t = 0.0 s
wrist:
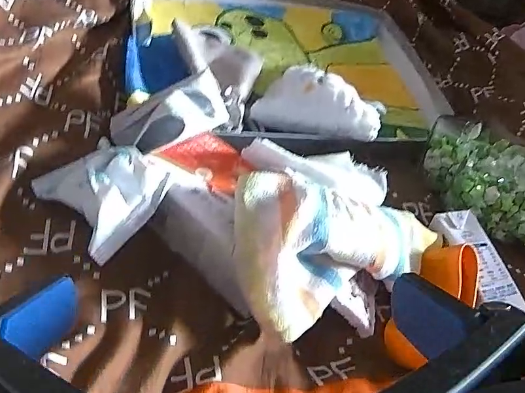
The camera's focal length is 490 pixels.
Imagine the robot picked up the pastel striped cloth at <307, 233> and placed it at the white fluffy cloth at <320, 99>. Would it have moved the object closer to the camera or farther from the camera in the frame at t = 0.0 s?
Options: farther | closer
farther
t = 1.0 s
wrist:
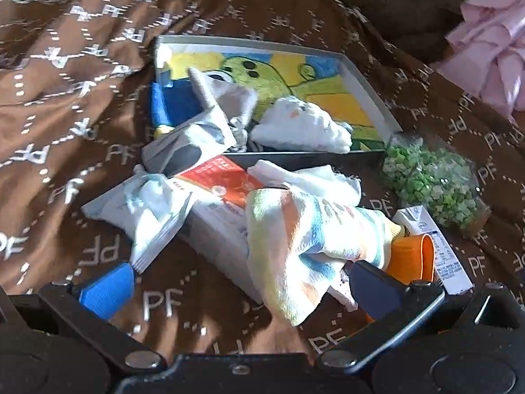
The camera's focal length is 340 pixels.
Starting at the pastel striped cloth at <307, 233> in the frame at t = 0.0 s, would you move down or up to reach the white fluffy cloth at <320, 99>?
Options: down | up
up
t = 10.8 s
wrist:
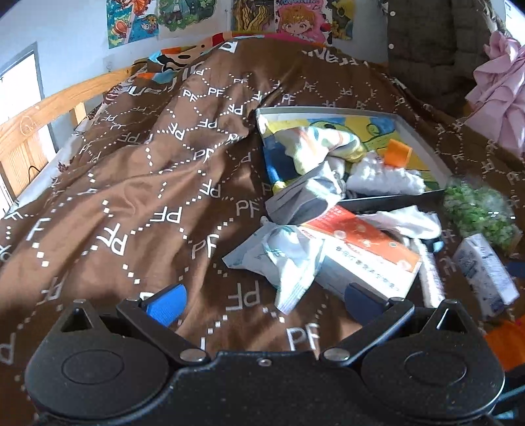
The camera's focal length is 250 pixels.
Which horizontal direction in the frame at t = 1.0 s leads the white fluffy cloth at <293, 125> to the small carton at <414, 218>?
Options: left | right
right
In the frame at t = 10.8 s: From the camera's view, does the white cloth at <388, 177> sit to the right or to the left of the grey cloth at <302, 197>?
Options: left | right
right
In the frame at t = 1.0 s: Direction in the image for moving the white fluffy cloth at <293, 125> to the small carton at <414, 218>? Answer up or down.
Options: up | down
down
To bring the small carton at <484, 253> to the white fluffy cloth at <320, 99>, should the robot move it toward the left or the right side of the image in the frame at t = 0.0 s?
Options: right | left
left
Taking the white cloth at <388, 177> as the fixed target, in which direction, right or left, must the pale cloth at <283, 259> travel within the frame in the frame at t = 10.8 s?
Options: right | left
right
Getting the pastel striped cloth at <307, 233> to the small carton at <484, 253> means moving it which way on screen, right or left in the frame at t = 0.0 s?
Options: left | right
right
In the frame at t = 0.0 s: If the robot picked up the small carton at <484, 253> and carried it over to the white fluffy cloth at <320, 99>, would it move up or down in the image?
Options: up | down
up
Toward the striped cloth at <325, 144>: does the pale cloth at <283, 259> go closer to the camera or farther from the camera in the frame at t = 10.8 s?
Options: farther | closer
farther
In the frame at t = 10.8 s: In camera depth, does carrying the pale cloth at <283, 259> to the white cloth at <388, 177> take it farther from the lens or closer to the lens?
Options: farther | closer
farther
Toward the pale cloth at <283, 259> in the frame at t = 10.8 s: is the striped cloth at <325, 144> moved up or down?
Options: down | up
down
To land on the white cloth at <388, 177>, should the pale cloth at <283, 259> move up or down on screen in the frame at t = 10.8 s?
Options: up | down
up
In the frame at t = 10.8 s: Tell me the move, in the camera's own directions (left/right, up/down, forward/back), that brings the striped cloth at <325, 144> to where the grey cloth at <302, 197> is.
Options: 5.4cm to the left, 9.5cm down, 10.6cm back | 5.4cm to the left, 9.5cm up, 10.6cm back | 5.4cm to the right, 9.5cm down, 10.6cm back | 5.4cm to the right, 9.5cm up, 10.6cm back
5.4cm to the left, 9.5cm down, 10.6cm back
